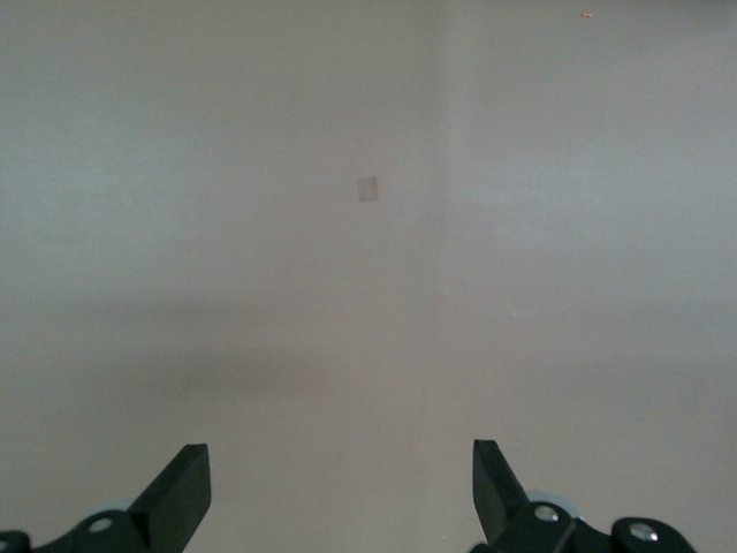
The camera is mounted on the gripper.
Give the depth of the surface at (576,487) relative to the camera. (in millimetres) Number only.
599
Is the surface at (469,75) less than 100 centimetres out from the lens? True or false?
true
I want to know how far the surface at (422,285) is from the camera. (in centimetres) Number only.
56.7
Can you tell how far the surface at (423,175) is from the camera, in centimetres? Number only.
55.2
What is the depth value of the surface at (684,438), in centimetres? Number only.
59.4
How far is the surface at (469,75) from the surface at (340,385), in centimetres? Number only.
41.9
